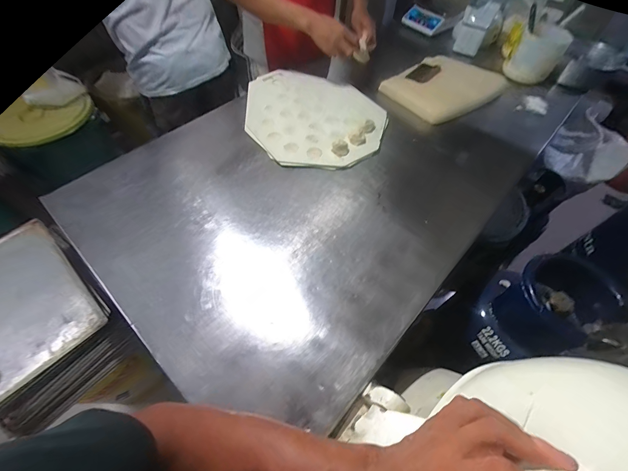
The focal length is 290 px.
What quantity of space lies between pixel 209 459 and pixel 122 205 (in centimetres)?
64.6

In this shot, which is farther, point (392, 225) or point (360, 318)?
point (392, 225)

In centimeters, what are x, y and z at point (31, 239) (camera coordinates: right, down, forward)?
(-80.5, 1.0, 82.5)

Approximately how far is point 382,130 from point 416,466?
821 mm

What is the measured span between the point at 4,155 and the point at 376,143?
1.456 metres

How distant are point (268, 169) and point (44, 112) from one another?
1.301 meters

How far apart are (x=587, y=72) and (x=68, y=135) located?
2081 millimetres

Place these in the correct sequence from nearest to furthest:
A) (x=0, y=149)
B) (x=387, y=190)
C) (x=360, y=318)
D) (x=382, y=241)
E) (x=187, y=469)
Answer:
1. (x=187, y=469)
2. (x=360, y=318)
3. (x=382, y=241)
4. (x=387, y=190)
5. (x=0, y=149)

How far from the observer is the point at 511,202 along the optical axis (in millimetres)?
1010

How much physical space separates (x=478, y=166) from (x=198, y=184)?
79.8cm

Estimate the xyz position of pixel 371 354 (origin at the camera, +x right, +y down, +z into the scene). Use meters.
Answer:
(0.108, 0.223, 0.544)

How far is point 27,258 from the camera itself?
32.14 inches

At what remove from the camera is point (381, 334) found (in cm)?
56.3

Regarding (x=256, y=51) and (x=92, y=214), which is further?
(x=256, y=51)

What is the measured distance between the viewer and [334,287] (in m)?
0.616

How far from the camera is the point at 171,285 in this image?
0.607 m

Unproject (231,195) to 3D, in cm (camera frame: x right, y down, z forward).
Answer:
(-21.0, -10.0, 73.4)

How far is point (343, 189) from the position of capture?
2.477ft

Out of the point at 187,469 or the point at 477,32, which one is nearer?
the point at 187,469

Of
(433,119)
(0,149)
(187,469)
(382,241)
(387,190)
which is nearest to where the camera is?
(187,469)

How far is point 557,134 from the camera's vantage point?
1317mm

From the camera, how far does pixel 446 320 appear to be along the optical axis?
1021mm

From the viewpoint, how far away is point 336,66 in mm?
1087
